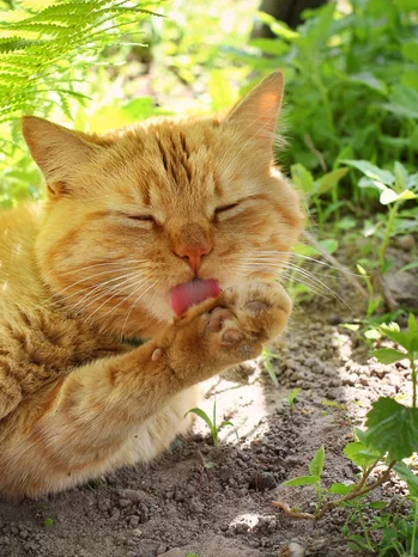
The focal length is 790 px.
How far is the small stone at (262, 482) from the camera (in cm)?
230.1
